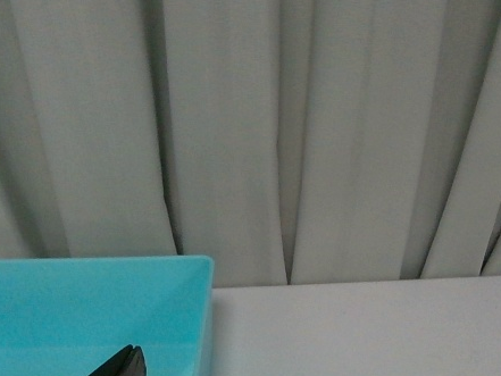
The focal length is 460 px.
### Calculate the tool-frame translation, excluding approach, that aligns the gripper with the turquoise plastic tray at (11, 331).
It's 27.0 cm to the left and 21.9 cm down in the gripper's frame.

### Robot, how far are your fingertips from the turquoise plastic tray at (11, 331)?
Around 43.8 cm, I'd say.

